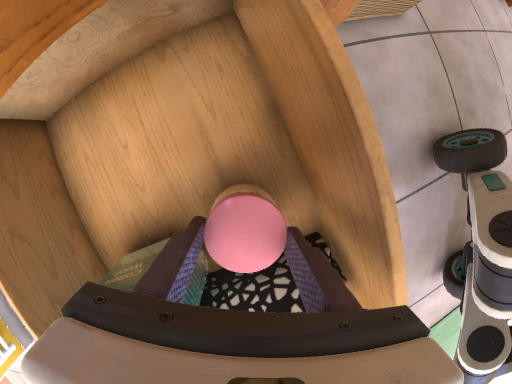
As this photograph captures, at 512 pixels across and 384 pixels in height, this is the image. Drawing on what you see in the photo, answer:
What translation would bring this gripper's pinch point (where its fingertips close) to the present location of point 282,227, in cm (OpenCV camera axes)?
(3.2, -0.7, -0.9)

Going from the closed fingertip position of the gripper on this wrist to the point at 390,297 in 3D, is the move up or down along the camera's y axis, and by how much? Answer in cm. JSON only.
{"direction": "down", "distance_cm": 3.5}

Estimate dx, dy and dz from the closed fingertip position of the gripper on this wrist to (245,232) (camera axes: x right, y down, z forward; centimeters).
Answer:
(0.1, -0.3, -1.0)

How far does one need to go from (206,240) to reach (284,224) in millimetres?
68

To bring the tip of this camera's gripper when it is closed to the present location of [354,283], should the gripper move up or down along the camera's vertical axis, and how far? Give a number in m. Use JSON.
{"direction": "down", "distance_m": 0.060}

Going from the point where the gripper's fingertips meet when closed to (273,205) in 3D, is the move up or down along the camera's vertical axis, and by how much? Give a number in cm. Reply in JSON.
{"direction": "up", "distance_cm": 2.6}

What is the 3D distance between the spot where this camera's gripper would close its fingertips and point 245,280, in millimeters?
69

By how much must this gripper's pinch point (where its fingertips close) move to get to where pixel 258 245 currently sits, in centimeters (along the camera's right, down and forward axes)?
(1.2, 0.9, -0.7)

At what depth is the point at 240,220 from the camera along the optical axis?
0.192 metres

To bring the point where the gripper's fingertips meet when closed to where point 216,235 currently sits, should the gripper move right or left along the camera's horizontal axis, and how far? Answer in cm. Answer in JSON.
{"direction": "left", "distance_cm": 2.4}

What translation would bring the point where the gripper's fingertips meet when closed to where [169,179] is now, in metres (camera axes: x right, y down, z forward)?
(-0.091, -0.052, 0.054)

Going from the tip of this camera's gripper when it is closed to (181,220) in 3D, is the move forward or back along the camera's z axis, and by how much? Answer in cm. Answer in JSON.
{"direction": "forward", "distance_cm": 6.5}

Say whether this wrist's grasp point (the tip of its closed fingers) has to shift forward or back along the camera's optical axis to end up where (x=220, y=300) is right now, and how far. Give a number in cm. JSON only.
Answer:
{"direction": "forward", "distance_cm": 2.4}

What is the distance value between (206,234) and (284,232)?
0.066 meters

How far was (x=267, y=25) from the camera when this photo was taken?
14.9 centimetres

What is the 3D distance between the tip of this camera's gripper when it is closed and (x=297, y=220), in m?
0.094

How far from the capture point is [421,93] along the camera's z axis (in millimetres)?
464

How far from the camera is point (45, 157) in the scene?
21.9cm

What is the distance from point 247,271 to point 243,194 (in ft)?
0.230

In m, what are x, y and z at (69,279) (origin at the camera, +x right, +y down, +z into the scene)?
(-0.218, 0.103, 0.199)
